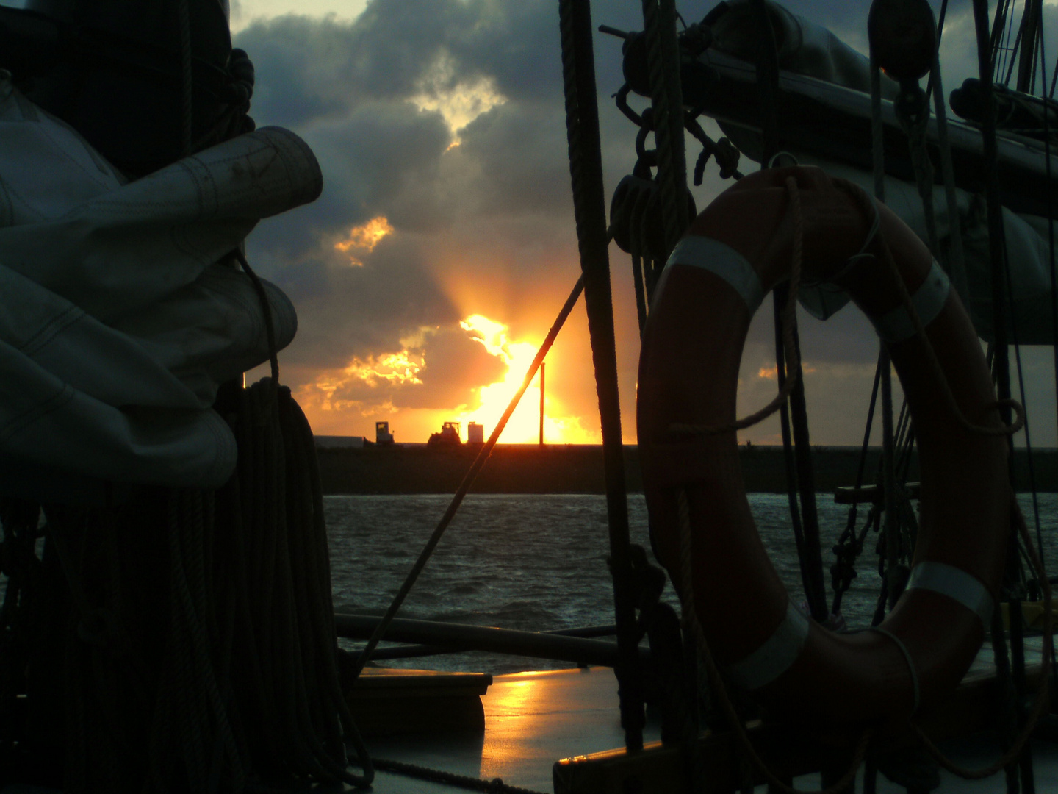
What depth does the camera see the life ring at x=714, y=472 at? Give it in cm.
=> 178.5 cm.
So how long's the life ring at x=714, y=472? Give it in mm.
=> 775 mm.
